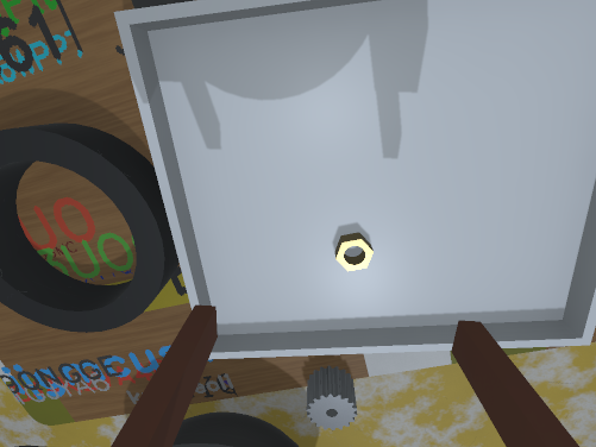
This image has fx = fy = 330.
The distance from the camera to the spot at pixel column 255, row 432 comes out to 18 centimetres.
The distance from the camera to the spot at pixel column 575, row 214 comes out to 15 centimetres.
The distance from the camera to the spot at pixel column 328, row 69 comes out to 14 centimetres.
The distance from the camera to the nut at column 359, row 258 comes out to 16 centimetres.
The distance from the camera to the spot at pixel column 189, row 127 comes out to 15 centimetres.
